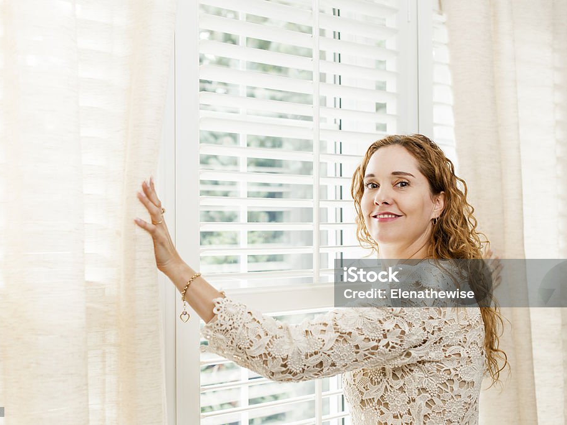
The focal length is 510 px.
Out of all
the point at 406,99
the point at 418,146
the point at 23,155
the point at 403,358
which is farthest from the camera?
the point at 406,99

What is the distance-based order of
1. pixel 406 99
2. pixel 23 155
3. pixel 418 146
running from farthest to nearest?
pixel 406 99
pixel 418 146
pixel 23 155

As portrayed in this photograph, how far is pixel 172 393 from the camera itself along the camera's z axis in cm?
116

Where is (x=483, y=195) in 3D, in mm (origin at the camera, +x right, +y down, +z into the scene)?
(597, -52, 1520)

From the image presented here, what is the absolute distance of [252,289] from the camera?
4.23 feet

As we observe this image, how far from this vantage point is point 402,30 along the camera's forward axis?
1599 mm

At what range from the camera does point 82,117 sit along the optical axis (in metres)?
0.98

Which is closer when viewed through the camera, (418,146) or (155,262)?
(155,262)

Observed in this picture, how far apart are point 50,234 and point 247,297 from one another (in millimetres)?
533

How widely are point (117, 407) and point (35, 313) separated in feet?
0.89

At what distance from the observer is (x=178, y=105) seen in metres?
1.18

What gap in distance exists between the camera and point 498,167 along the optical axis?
60.3 inches

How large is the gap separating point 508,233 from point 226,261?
33.8 inches

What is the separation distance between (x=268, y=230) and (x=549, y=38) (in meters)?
1.16

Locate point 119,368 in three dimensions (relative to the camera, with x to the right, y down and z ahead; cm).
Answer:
(-33, 31, 100)

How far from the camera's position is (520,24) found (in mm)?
1637

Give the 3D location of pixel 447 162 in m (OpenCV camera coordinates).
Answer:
(0.44, -0.13, 1.36)

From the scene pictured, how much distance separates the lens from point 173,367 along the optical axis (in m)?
1.16

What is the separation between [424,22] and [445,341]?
3.30ft

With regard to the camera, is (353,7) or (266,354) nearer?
(266,354)

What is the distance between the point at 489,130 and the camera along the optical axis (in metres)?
1.52

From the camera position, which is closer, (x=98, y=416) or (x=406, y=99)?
(x=98, y=416)

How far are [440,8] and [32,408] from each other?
1.56m
